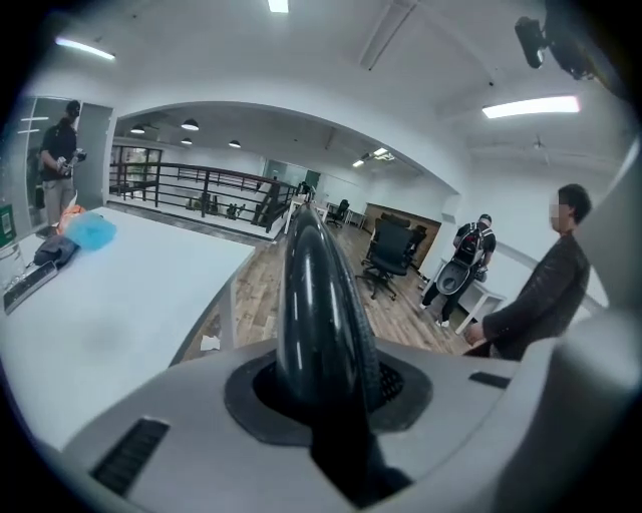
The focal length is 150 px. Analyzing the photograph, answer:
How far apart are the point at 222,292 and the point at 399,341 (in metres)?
1.61

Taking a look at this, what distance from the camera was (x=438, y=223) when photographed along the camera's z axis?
10.750 ft

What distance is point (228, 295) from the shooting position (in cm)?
47.1

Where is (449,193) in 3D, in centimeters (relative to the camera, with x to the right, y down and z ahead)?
(300.5, -149.9, 282.1)

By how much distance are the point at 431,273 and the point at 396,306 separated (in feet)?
6.53

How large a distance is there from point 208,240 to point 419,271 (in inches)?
166.54

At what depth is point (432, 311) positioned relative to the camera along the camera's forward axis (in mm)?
2059

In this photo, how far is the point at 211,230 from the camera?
2.21m

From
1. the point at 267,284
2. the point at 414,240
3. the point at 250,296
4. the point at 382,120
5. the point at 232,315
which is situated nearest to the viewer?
the point at 232,315

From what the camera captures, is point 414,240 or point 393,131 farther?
point 414,240

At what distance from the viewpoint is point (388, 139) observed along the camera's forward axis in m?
2.10

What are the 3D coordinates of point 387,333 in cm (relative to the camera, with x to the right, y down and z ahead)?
(65.6, 77.3, 137.5)

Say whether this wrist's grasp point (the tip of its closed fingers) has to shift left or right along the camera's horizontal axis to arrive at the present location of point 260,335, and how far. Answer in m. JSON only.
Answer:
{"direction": "left", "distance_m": 0.465}

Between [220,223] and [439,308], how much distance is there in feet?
13.82

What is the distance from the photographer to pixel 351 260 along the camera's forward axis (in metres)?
3.00

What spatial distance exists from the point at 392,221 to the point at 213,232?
2964 mm

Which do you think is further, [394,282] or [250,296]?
[394,282]

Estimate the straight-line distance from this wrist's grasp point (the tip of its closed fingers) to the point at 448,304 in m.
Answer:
2.39

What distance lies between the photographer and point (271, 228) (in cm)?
292.1

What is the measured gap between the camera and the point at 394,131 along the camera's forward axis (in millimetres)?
2028

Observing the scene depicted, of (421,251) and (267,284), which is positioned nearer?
(267,284)

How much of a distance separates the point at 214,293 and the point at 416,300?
2735mm

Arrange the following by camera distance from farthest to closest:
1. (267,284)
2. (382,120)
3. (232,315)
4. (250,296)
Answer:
1. (382,120)
2. (267,284)
3. (250,296)
4. (232,315)

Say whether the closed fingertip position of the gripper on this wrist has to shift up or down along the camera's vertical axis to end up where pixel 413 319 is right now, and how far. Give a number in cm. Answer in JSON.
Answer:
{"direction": "down", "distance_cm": 75.8}

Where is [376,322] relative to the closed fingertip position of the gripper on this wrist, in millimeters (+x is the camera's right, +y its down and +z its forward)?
(565, 642, 1384)

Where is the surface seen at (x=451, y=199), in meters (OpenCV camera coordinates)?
(2.934, -1.304, 2.720)

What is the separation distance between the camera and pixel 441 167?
7.546 ft
